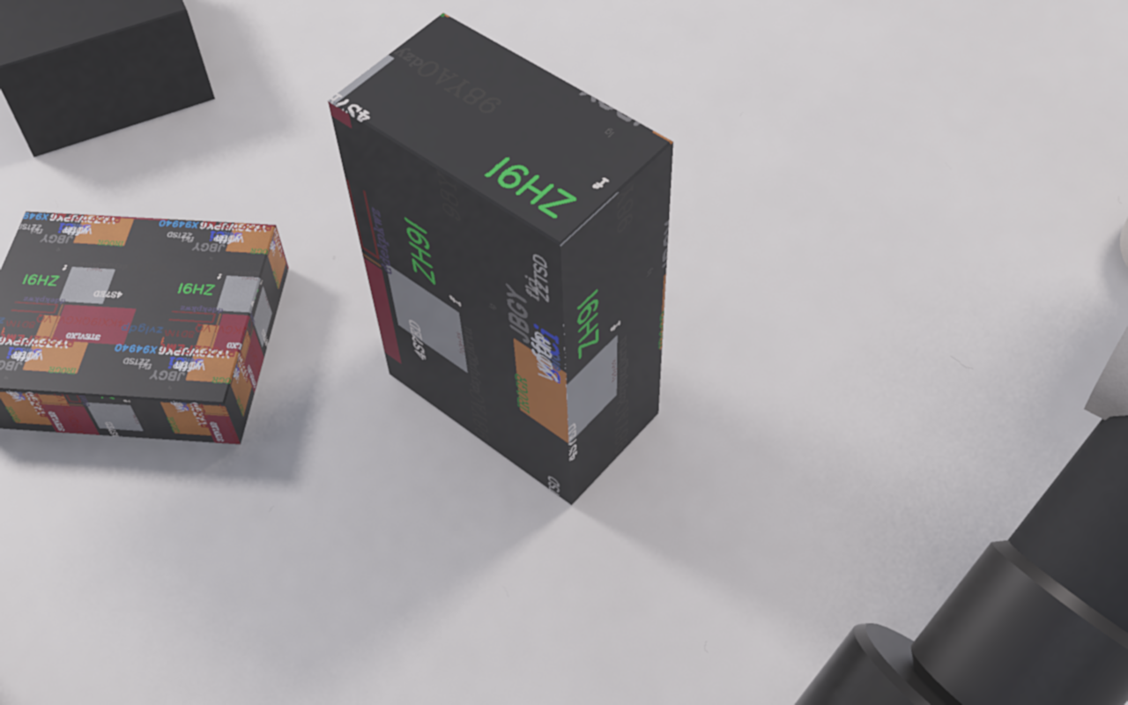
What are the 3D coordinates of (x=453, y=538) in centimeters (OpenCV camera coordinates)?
(-4.5, 7.6, 55.7)

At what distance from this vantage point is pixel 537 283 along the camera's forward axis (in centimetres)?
45.7

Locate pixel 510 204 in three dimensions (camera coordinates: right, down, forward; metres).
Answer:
(-0.017, -0.048, 0.440)

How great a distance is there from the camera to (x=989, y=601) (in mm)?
338

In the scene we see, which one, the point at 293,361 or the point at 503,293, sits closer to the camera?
the point at 503,293

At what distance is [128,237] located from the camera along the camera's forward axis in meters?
0.615

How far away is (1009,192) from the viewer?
66.1 cm

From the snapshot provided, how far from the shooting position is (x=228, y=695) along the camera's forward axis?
52.0 cm

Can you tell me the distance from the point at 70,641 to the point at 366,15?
0.379 meters

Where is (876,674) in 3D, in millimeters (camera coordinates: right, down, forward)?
(77, 80, 336)

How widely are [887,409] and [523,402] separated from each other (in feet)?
0.549

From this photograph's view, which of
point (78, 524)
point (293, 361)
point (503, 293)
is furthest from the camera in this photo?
point (293, 361)

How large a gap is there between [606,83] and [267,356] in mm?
234

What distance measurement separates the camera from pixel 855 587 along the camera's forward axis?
54.0 centimetres

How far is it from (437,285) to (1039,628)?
26.1cm

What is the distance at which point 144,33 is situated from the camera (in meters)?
0.664

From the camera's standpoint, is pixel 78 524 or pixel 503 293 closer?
pixel 503 293

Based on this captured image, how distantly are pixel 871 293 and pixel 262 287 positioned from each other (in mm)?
277

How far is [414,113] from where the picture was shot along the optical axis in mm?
466

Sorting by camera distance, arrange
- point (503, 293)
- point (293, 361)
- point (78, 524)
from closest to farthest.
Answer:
point (503, 293) < point (78, 524) < point (293, 361)

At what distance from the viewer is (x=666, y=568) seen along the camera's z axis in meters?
0.547

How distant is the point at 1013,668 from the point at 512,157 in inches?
8.90
